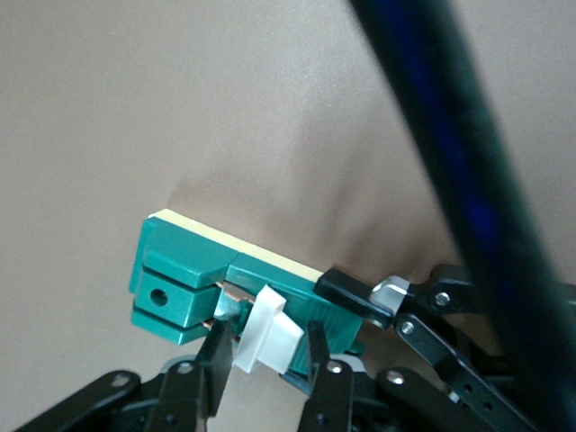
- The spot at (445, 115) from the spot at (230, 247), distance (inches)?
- Approximately 4.7in
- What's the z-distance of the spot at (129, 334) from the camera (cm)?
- Approximately 22.5cm
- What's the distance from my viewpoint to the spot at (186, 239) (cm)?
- Approximately 17.1cm
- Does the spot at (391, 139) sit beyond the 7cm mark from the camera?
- Yep
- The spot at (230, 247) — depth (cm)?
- Approximately 17.7cm
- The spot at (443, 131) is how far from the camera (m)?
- Approximately 0.157m
